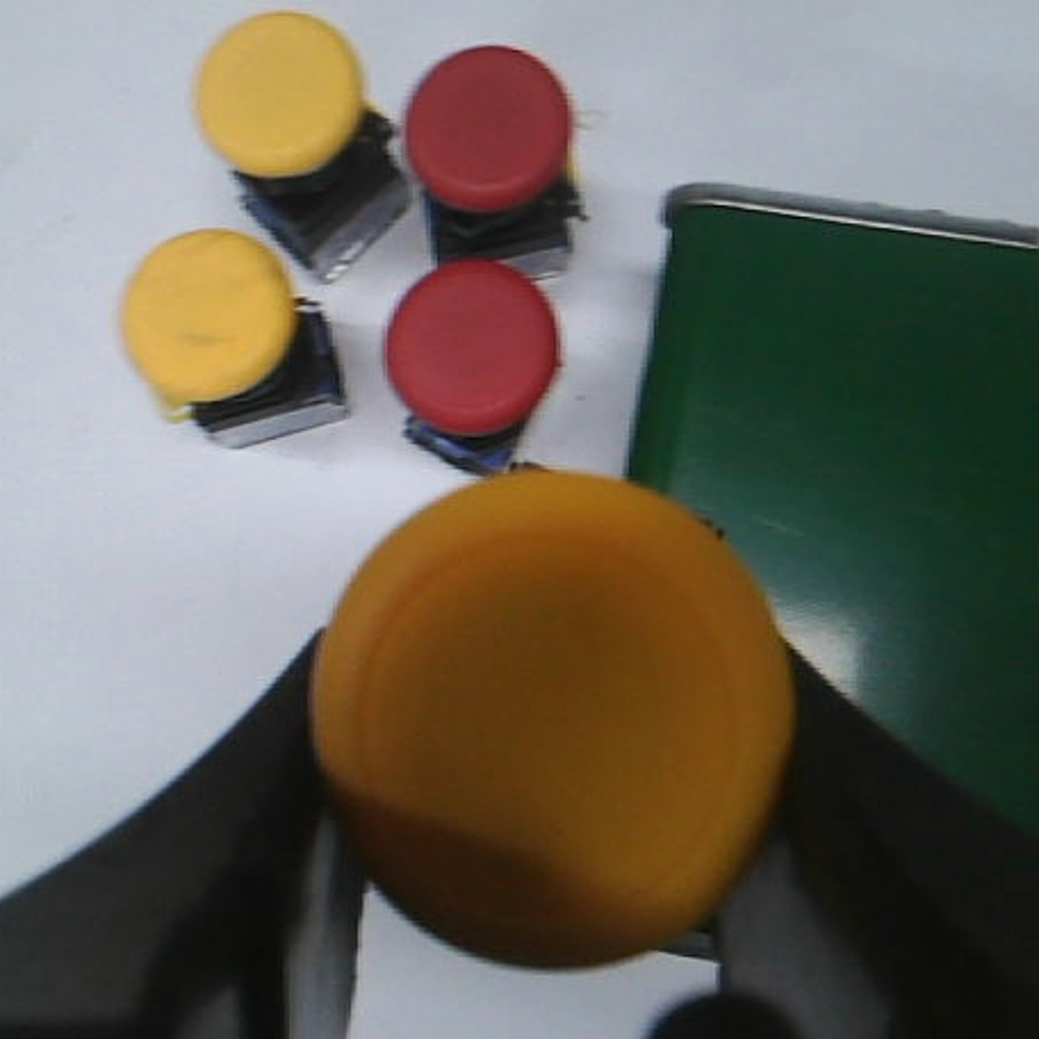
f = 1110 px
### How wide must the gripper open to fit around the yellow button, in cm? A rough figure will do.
around 4cm

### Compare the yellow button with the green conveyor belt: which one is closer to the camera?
the yellow button

